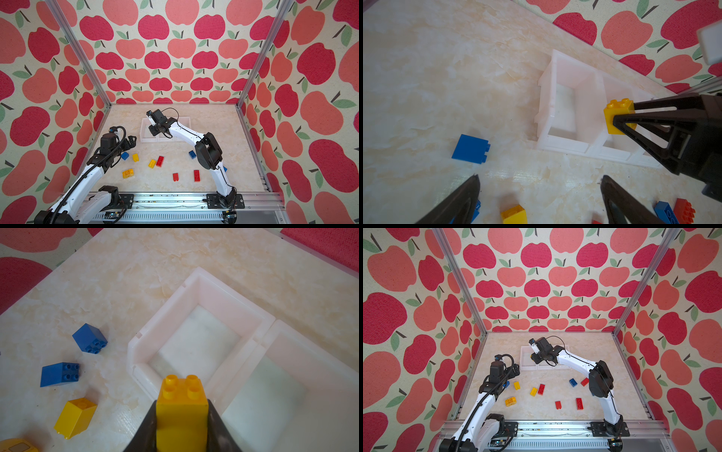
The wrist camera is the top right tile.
I need the approach-axis distance from the fingertips to the blue brick at column 470, row 149. Answer: Estimated 2.9 inches.
I need the approach-axis distance from the fingertips to the yellow brick at column 611, row 121. Answer: Estimated 3.9 inches.
Left or right of the gripper: the yellow brick at column 611, row 121? Answer: Easy: right.
If the gripper were to line up with the blue brick at column 470, row 149, would it shift left or right? Answer: Left, I think.
